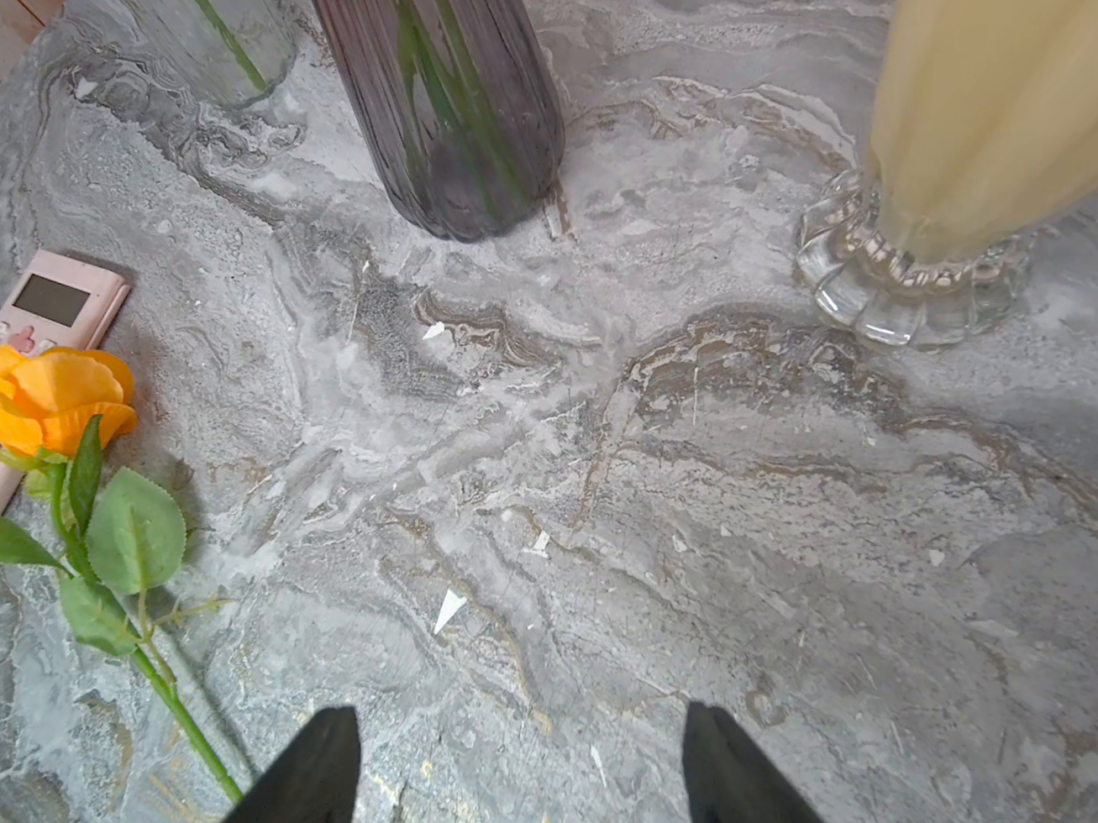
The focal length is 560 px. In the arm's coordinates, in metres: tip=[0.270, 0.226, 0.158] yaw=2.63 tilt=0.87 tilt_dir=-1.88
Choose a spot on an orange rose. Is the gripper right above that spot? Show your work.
Orange rose: pixel (39, 398)
Going straight down, the gripper lands at: (613, 690)
Error right in the image ≈ -0.274 m
Error up in the image ≈ 0.123 m
Image right, in the arm's axes = (cos(yaw), sin(yaw)) = (cos(2.63), sin(2.63)) = (-0.872, 0.490)
Image up, in the arm's axes = (-sin(yaw), cos(yaw)) = (-0.490, -0.872)
Move = error right × image right + error up × image up = -0.274 × (-0.872, 0.490) + 0.123 × (-0.490, -0.872) = (0.179, -0.242) m
New position = tip + move = (0.270, 0.226) + (0.179, -0.242) = (0.449, -0.016) m
Length of the move = √(0.179² + (-0.242)²) = 0.301 m
Lined up (within 0.02 m)? 0.301 ≥ 0.02, so no
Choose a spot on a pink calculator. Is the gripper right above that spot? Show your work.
Pink calculator: pixel (66, 297)
Going straight down, the gripper lands at: (613, 690)
Error right in the image ≈ -0.327 m
Error up in the image ≈ 0.205 m
Image right, in the arm's axes = (cos(yaw), sin(yaw)) = (cos(2.63), sin(2.63)) = (-0.872, 0.490)
Image up, in the arm's axes = (-sin(yaw), cos(yaw)) = (-0.490, -0.872)
Move = error right × image right + error up × image up = -0.327 × (-0.872, 0.490) + 0.205 × (-0.490, -0.872) = (0.185, -0.339) m
New position = tip + move = (0.270, 0.226) + (0.185, -0.339) = (0.455, -0.113) m
Length of the move = √(0.185² + (-0.339)²) = 0.386 m
Lined up (within 0.02 m)? 0.386 ≥ 0.02, so no
